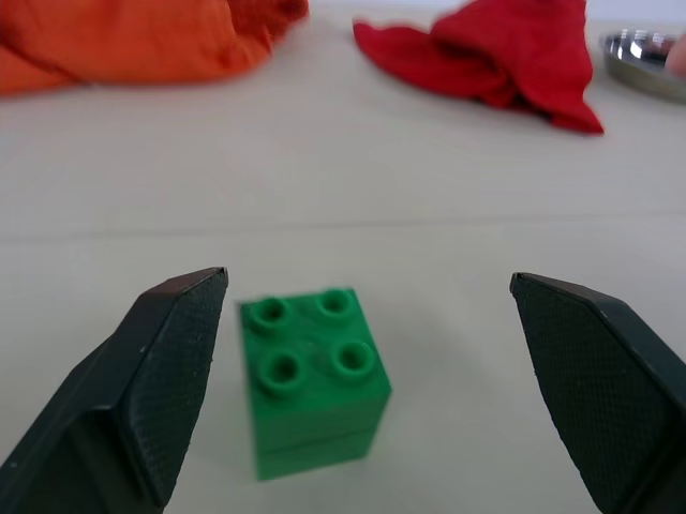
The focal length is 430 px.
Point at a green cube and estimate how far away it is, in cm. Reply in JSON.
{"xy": [317, 380], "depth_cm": 9.8}
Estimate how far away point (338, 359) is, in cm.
10.0
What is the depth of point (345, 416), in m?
0.10
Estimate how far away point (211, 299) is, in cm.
9.9
